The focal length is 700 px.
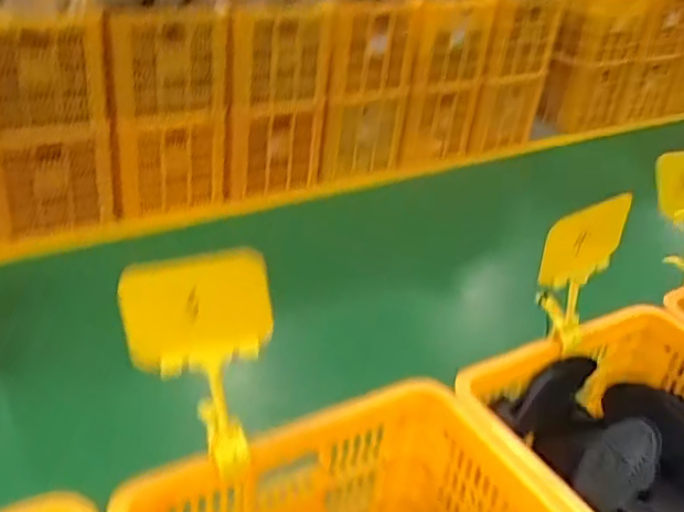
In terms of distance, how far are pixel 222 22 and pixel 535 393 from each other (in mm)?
2137

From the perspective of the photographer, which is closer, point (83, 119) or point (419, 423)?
point (419, 423)

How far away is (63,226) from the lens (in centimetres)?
260.2

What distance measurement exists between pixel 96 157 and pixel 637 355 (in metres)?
2.002

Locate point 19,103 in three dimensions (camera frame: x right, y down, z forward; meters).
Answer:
(-1.052, -0.498, 2.267)

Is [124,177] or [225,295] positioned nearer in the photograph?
[225,295]

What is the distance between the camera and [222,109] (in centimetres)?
271.4

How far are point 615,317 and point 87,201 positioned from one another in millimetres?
2066

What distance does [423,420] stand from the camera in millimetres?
872

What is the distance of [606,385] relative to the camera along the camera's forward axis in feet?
3.634

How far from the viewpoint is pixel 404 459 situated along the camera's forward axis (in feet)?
2.977

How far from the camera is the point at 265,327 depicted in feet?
2.319

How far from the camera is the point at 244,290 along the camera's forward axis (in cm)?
69.0

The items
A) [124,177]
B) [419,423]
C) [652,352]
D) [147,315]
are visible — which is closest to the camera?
[147,315]

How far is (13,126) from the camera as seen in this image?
7.552ft

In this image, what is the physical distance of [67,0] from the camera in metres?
2.305

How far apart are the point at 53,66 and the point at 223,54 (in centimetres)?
67.5

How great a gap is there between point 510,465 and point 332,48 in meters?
2.277

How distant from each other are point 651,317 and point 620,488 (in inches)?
10.25

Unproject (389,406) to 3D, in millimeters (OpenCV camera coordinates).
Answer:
(59, 184, 851)

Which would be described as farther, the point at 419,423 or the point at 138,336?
the point at 419,423

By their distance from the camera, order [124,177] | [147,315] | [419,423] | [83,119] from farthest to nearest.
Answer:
1. [124,177]
2. [83,119]
3. [419,423]
4. [147,315]

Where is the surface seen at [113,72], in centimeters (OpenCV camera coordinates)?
(-82.3, -66.1, 250.0)
